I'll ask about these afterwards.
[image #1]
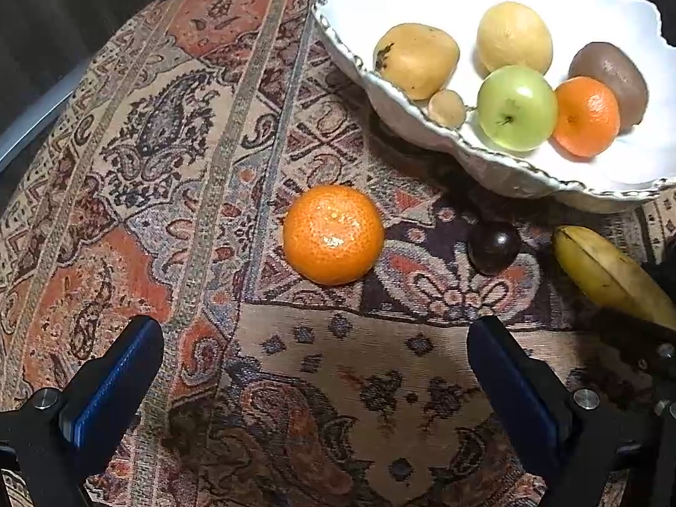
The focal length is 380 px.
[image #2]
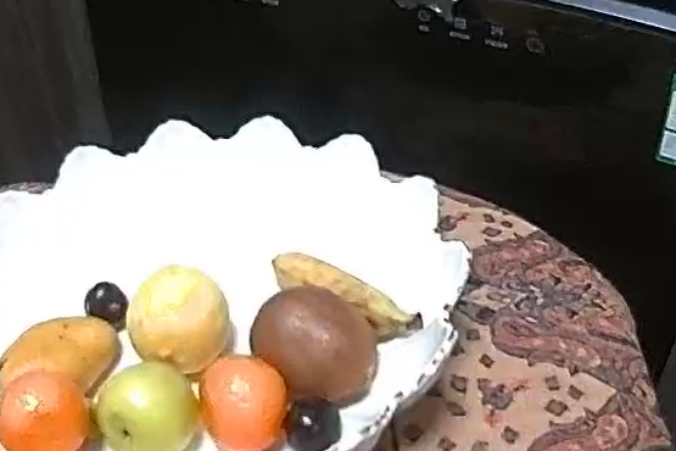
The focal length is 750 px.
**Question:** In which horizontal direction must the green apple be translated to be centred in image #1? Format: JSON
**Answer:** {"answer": "left"}

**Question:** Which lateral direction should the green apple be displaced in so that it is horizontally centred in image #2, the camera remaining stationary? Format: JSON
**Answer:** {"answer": "right"}

